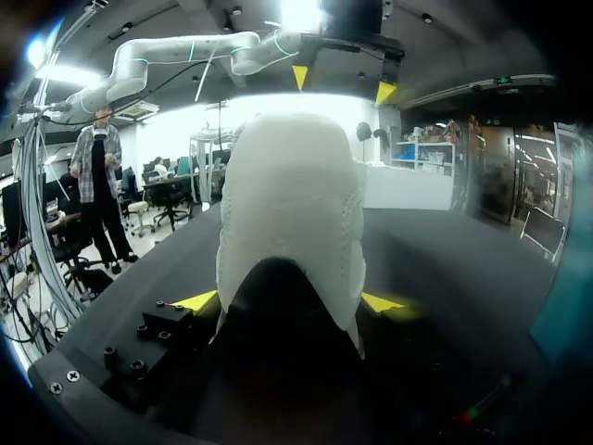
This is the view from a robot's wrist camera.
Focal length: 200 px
What distance is there between the spot at pixel (330, 101) and the white shoe @ (292, 213)? Measure in centimeters.
Answer: About 514 centimetres.
Estimate the camera's range to the spot at pixel (330, 101). Measure in centimeters.
Answer: Close to 408 centimetres.
How far does the camera sit from the white shoe @ (292, 213)? Measure in centimeters.
Answer: Looks like 7 centimetres.
